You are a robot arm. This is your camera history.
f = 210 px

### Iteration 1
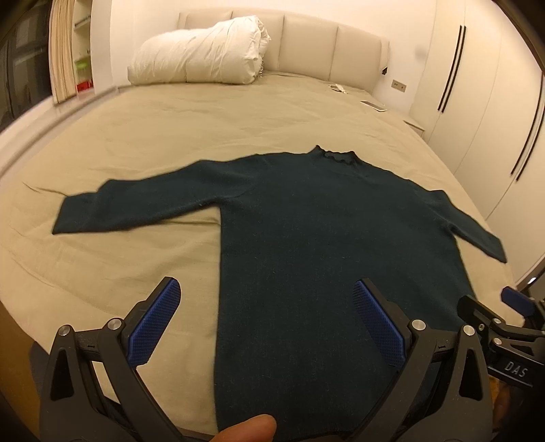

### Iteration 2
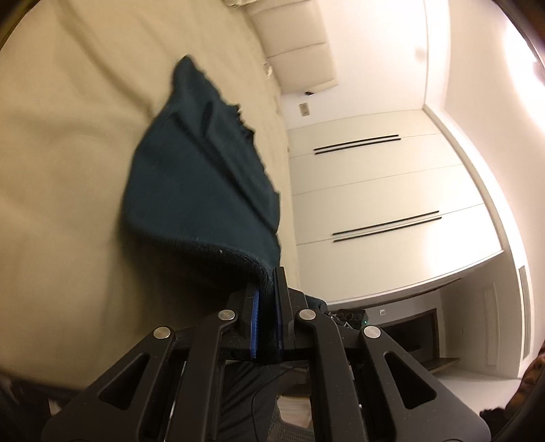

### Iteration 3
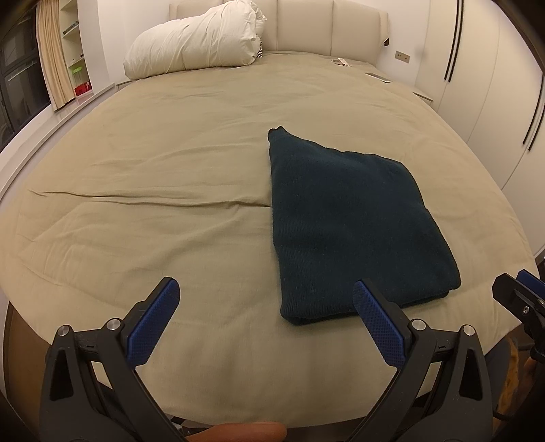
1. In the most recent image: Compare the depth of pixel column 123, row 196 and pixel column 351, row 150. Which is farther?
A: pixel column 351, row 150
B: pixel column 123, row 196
A
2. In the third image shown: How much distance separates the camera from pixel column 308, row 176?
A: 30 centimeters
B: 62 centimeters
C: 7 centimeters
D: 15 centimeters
A
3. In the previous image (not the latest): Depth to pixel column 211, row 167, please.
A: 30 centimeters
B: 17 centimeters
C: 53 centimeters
A
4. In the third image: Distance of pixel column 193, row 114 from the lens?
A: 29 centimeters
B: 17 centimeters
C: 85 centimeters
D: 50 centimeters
D
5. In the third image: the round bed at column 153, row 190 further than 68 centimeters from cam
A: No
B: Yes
A
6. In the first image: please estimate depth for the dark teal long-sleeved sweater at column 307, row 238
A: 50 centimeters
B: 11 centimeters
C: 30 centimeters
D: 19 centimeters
C
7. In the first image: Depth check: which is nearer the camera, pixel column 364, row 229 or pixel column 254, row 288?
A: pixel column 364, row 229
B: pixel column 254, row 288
B
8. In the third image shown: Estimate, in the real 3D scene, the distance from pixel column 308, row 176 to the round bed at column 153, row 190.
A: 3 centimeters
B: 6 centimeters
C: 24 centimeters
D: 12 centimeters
C
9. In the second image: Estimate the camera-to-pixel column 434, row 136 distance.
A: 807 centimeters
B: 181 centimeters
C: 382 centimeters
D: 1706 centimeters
B
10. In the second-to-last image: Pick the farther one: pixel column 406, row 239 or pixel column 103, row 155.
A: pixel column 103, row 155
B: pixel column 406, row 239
B
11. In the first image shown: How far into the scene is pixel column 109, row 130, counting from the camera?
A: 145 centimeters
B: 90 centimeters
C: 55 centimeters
C
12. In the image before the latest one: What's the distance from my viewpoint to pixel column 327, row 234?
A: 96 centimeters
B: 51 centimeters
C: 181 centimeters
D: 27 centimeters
C
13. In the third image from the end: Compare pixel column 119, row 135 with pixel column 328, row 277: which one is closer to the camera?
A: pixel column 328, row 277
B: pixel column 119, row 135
A
